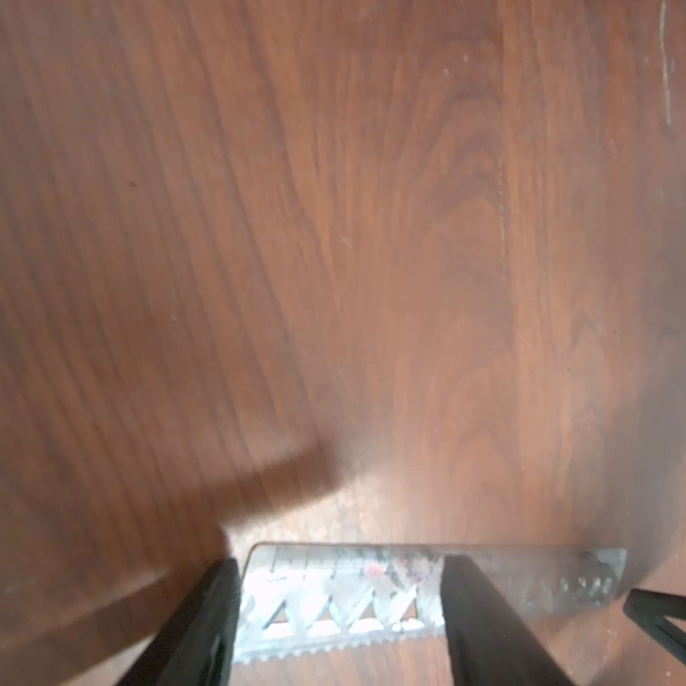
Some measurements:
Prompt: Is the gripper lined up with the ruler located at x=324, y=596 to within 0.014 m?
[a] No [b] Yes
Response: [a] No

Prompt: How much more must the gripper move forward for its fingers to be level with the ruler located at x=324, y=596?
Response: 0.3 in

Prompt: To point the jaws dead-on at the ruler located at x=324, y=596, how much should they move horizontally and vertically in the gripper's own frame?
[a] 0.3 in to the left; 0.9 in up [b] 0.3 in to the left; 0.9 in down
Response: [b] 0.3 in to the left; 0.9 in down

